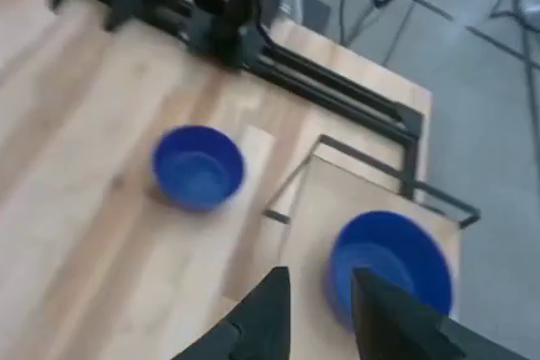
**The blue mini bowl located at (197, 160) width?
A: 79 mm
B: 172 mm
C: 54 mm
D: 117 mm**
D

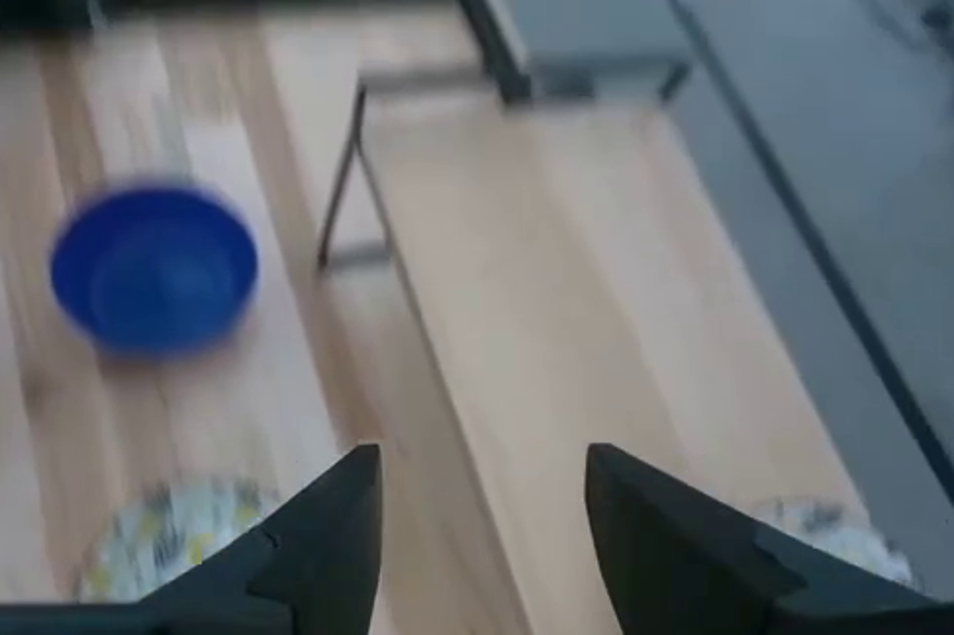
**The top blue bowl located at (153, 257) width?
A: 84 mm
B: 121 mm**
B

